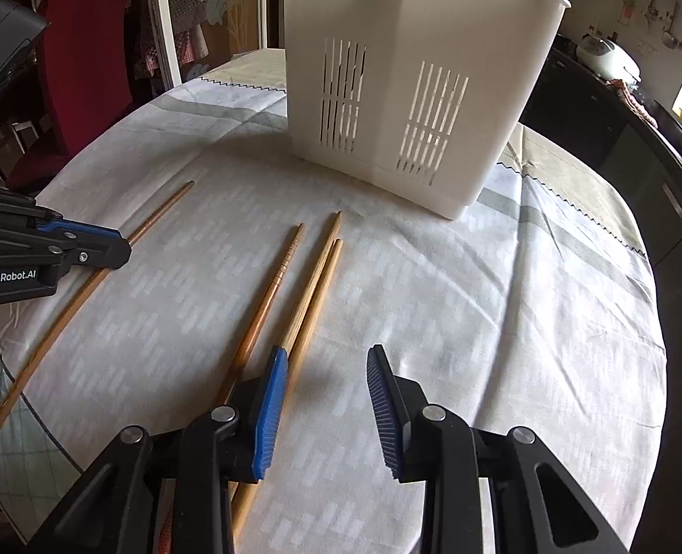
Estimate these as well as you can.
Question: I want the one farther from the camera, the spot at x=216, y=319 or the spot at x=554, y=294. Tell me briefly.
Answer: The spot at x=554, y=294.

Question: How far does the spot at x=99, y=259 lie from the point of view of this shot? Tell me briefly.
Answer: 12.7cm or so.

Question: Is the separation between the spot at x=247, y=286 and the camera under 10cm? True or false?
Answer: false

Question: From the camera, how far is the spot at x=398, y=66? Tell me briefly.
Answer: Estimated at 12.5cm.

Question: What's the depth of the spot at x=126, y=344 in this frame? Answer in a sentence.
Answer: It's roughly 12.7cm from the lens.

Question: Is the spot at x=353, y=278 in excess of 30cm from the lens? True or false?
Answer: false

